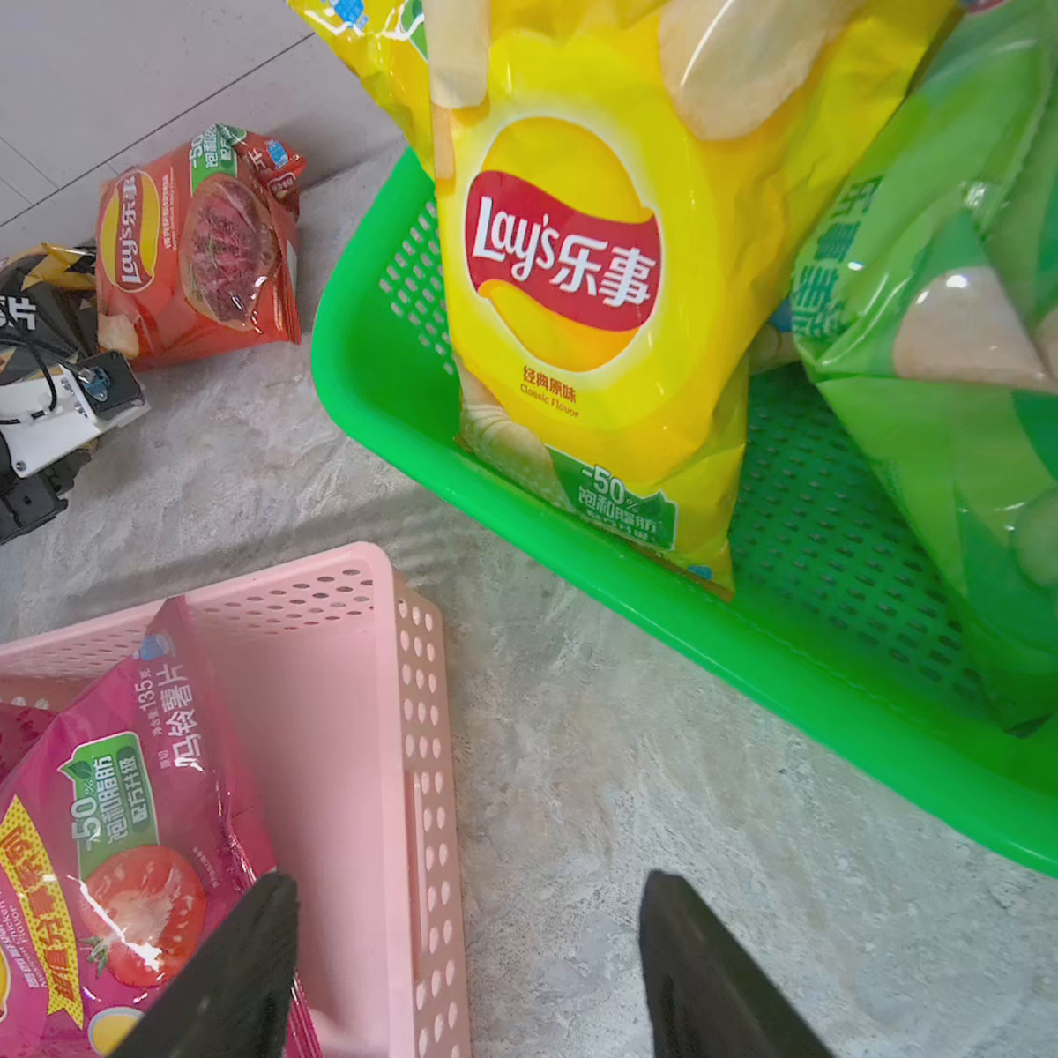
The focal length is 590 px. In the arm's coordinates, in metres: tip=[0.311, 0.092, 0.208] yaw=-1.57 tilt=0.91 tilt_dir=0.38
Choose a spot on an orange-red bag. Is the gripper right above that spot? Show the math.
Orange-red bag: at (196, 214)
Where the gripper would land: (663, 832)
Error right in the image: about -0.254 m
Error up in the image: about 0.355 m
Image right, in the arm's axes = (cos(yaw), sin(yaw)) = (cos(-1.57), sin(-1.57)) = (0.001, -1.000)
Image up, in the arm's axes = (-sin(yaw), cos(yaw)) = (1.000, 0.001)
Move = error right * image right + error up * image up = -0.254 * (0.001, -1.000) + 0.355 * (1.000, 0.001) = (0.355, 0.254) m
New position = tip + move = (0.311, 0.092) + (0.355, 0.254) = (0.666, 0.346) m
Length of the move = sqrt(0.355^2 + 0.254^2) = 0.437 m
Lined up (within 0.02 m)? 0.437 >= 0.02, so no
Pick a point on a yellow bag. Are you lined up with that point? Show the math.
Yellow bag: at (660, 134)
Where the gripper would land: (663, 832)
Error right in the image: about 0.042 m
Error up in the image: about 0.164 m
Image right, in the arm's axes = (cos(yaw), sin(yaw)) = (cos(-1.57), sin(-1.57)) = (0.001, -1.000)
Image up, in the arm's axes = (-sin(yaw), cos(yaw)) = (1.000, 0.001)
Move = error right * image right + error up * image up = 0.042 * (0.001, -1.000) + 0.164 * (1.000, 0.001) = (0.164, -0.042) m
New position = tip + move = (0.311, 0.092) + (0.164, -0.042) = (0.475, 0.050) m
Length of the move = sqrt(0.164^2 + (-0.042)^2) = 0.169 m
Lined up (within 0.02 m)? 0.169 >= 0.02, so no
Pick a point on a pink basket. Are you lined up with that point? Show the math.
Pink basket: at (325, 641)
Where the gripper would land: (663, 832)
Error right in the image: about -0.184 m
Error up in the image: about 0.093 m
Image right, in the arm's axes = (cos(yaw), sin(yaw)) = (cos(-1.57), sin(-1.57)) = (0.001, -1.000)
Image up, in the arm's axes = (-sin(yaw), cos(yaw)) = (1.000, 0.001)
Move = error right * image right + error up * image up = -0.184 * (0.001, -1.000) + 0.093 * (1.000, 0.001) = (0.093, 0.184) m
New position = tip + move = (0.311, 0.092) + (0.093, 0.184) = (0.404, 0.276) m
Length of the move = sqrt(0.093^2 + 0.184^2) = 0.206 m
Lined up (within 0.02 m)? 0.206 >= 0.02, so no
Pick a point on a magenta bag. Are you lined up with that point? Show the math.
Magenta bag: at (90, 843)
Where the gripper would land: (663, 832)
Error right in the image: about -0.231 m
Error up in the image: about -0.006 m
Image right, in the arm's axes = (cos(yaw), sin(yaw)) = (cos(-1.57), sin(-1.57)) = (0.001, -1.000)
Image up, in the arm's axes = (-sin(yaw), cos(yaw)) = (1.000, 0.001)
Move = error right * image right + error up * image up = -0.231 * (0.001, -1.000) + (-0.006) * (1.000, 0.001) = (-0.006, 0.231) m
New position = tip + move = (0.311, 0.092) + (-0.006, 0.231) = (0.305, 0.323) m
Length of the move = sqrt((-0.006)^2 + 0.231^2) = 0.231 m
Lined up (within 0.02 m)? 0.231 >= 0.02, so no
